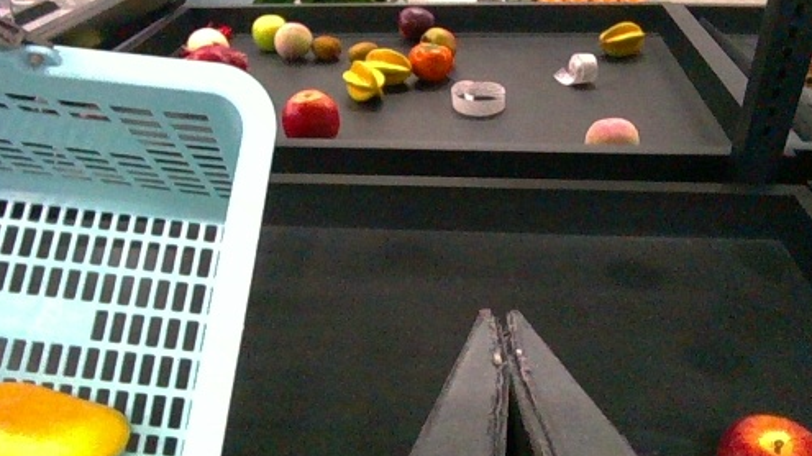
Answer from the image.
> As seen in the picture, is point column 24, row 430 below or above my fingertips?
Point column 24, row 430 appears below the fingertips in the picture.
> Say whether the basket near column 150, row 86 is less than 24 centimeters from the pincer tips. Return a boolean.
false
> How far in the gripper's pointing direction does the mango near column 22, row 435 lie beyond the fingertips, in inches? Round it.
Looks like 8 inches.
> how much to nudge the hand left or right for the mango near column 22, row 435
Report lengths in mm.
262 millimeters to the left or so.
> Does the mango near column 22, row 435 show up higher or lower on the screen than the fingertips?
In the photo, the mango near column 22, row 435 appears lower than the fingertips.
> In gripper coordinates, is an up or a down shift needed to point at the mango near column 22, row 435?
Move down.
